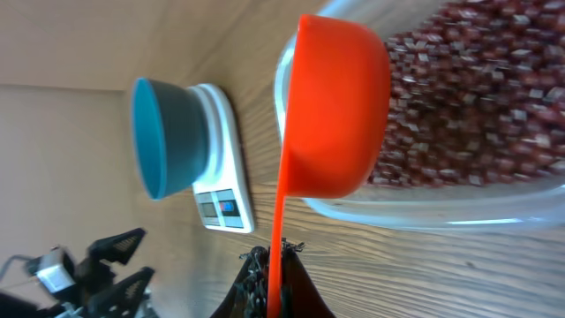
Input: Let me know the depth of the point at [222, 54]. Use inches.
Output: 16.0 in
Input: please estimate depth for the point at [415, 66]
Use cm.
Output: 16.1 cm
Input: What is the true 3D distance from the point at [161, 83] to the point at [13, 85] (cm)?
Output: 84.9 cm
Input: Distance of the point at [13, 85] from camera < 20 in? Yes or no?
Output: no
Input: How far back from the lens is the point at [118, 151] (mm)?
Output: 1062 mm
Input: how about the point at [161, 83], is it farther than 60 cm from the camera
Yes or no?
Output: no
